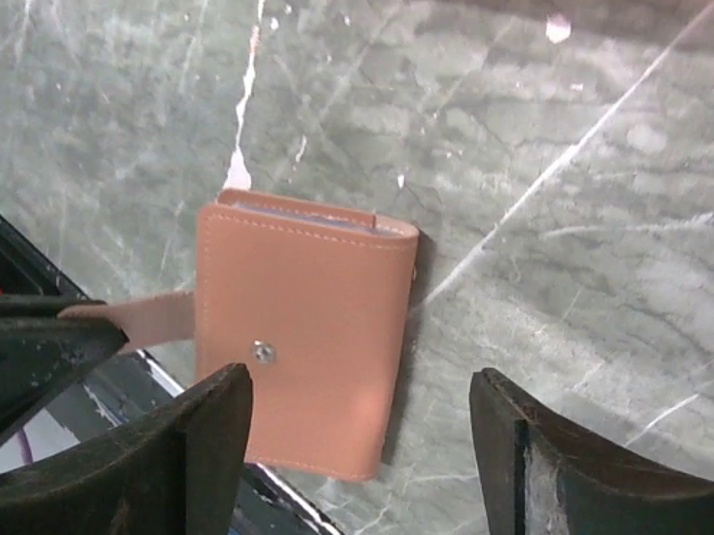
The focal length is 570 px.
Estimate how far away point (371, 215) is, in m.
0.205
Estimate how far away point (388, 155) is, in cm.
20.0
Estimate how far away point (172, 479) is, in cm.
9.5
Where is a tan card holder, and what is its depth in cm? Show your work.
Location: (300, 296)
Endpoints: (128, 302), (400, 354)
Apparent span = sqrt((400 - 128)^2 + (354 - 302)^2) = 277 px
Actual span: about 10.3 cm
Distance = focal length * actual span / apparent span = 570 * 10.3 / 277 = 21.2 cm
